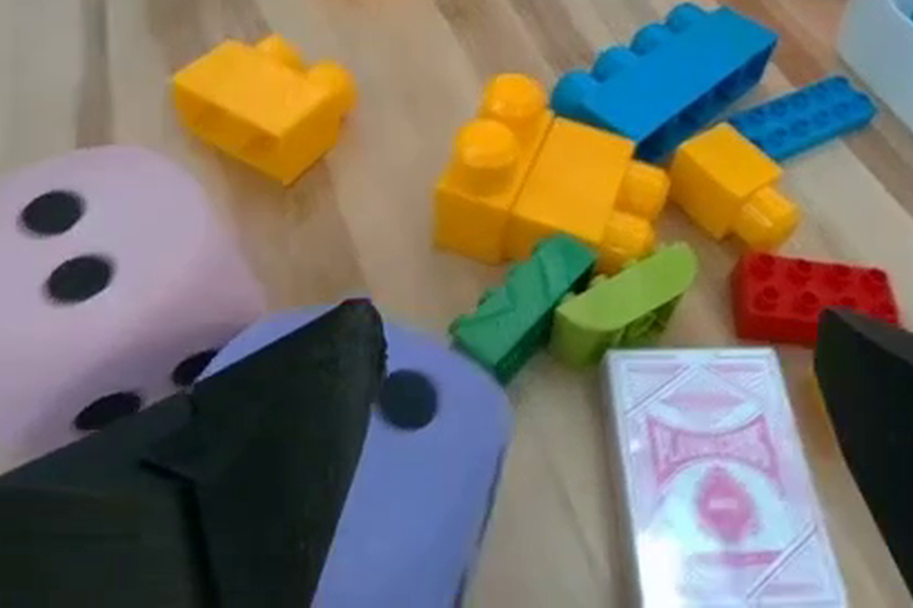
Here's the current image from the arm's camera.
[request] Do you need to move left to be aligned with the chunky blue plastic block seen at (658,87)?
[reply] No.
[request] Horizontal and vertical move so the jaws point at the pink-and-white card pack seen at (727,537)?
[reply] Right: 0.052 m; down: 0.124 m.
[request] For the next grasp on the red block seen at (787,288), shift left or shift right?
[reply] Right.
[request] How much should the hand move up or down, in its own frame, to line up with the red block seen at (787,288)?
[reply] Down: 0.079 m.
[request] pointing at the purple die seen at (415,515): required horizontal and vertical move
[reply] Left: 0.038 m; down: 0.069 m.
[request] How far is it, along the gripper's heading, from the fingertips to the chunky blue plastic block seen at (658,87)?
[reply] Around 0.256 m.
